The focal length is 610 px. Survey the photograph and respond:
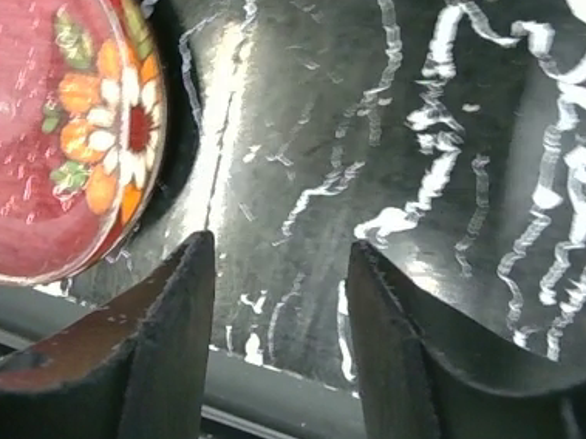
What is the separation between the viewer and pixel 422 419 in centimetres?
7.0

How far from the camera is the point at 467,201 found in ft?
0.76

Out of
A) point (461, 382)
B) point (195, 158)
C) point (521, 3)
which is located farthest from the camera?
point (195, 158)

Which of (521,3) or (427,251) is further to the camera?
(427,251)

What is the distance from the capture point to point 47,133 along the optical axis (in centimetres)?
25.9

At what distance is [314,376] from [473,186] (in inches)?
4.15

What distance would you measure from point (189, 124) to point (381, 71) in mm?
82

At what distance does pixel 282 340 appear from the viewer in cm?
26.5

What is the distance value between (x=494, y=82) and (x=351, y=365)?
5.03 inches

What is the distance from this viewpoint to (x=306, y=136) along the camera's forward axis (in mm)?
240

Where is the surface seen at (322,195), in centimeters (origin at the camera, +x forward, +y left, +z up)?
(24.5, -1.2, 1.0)

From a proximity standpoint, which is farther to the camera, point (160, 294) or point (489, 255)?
point (489, 255)

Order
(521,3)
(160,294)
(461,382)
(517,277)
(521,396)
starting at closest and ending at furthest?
1. (521,396)
2. (461,382)
3. (160,294)
4. (521,3)
5. (517,277)

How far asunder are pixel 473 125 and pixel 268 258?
3.89 inches

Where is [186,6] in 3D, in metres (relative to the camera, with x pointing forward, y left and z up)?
(0.239, 0.043, 0.086)

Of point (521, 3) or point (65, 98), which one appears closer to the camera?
point (521, 3)

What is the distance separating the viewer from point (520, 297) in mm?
235

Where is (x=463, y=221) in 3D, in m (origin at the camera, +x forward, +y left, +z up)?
(0.233, -0.065, -0.001)

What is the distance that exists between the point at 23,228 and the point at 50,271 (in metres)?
0.03

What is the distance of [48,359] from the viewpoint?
0.08 meters

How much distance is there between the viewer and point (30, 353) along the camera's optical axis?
8.2cm

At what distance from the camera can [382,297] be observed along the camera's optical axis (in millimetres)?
104

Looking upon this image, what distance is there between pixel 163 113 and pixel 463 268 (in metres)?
0.13
